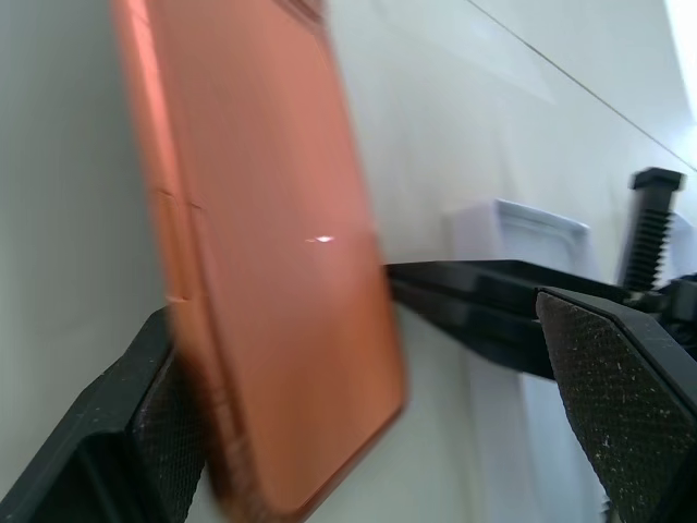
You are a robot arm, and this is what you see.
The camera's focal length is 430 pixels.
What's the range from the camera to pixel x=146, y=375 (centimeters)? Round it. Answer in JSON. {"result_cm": 6}
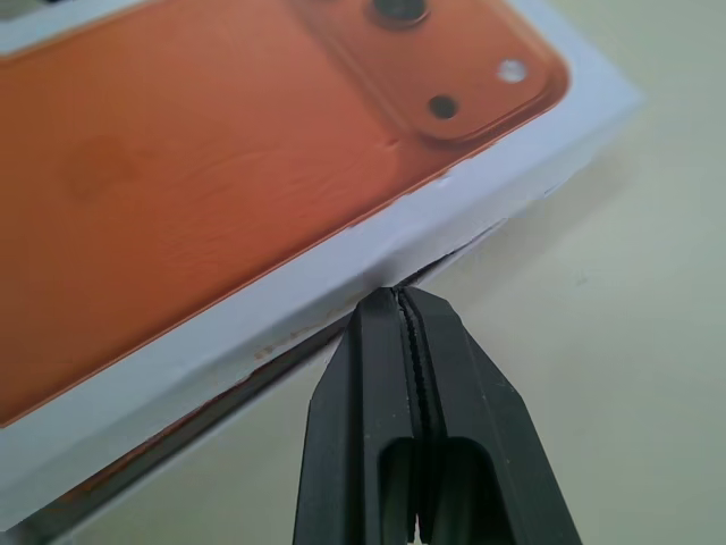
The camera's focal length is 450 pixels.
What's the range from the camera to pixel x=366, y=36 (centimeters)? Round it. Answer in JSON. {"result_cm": 11}
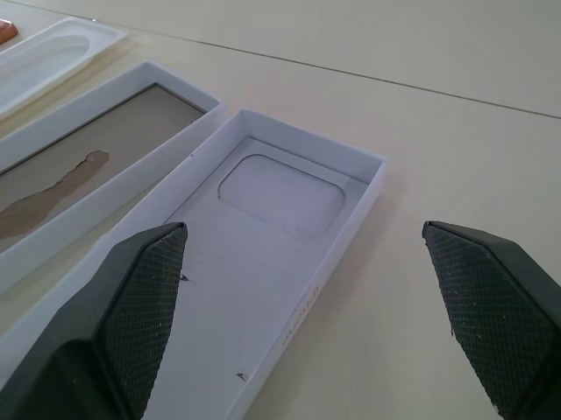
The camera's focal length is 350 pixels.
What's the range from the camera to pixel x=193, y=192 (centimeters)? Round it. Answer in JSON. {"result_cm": 21}
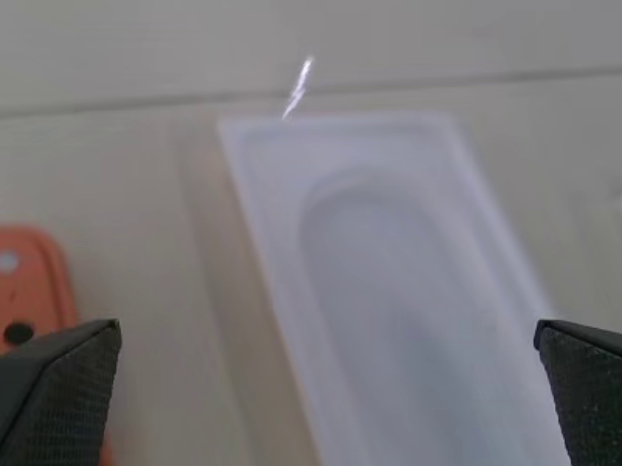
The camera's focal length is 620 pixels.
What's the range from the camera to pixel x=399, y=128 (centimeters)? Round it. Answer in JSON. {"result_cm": 24}
